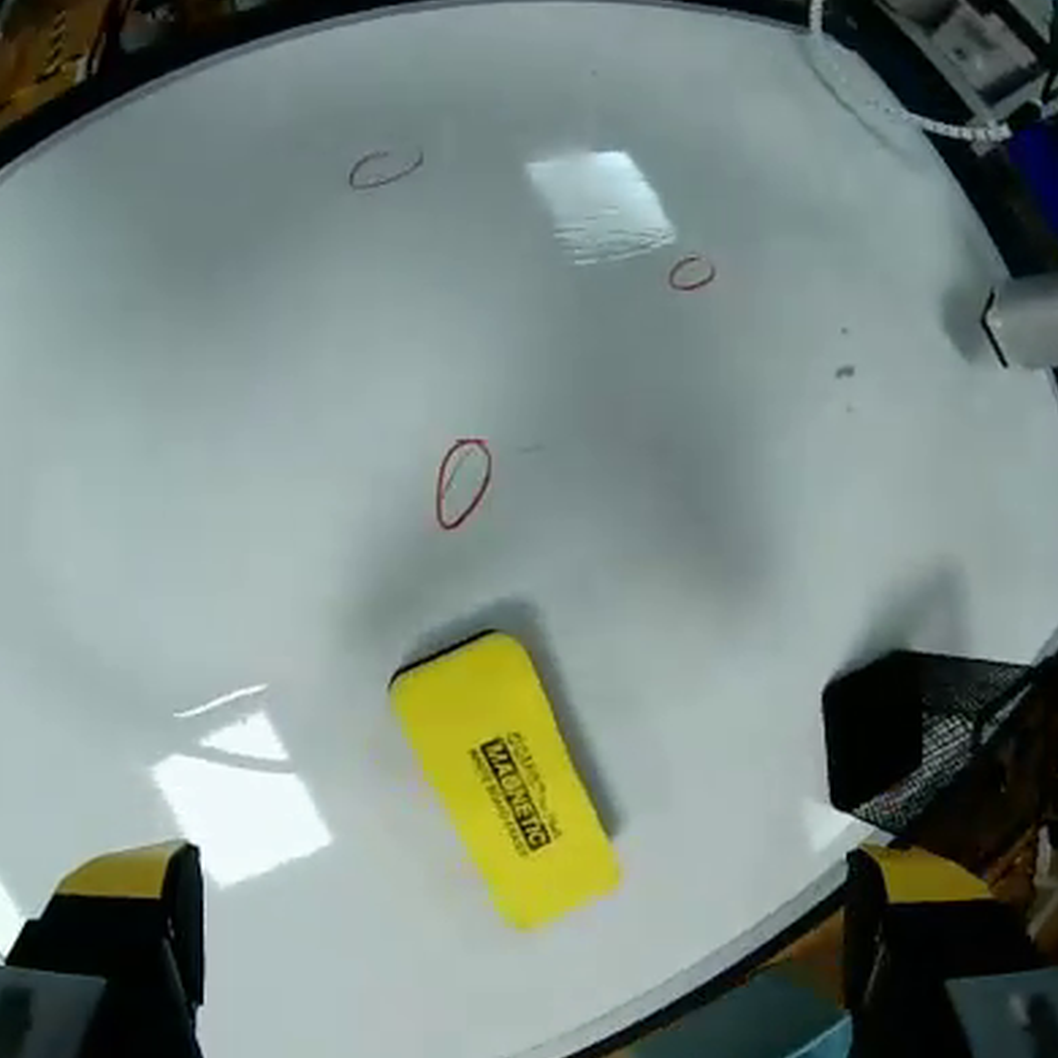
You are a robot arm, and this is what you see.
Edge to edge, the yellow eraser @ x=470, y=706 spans 0.047 m.
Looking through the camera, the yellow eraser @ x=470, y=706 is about 0.187 m away.
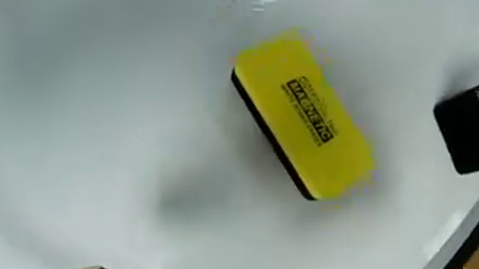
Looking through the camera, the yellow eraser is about 0.192 m away.
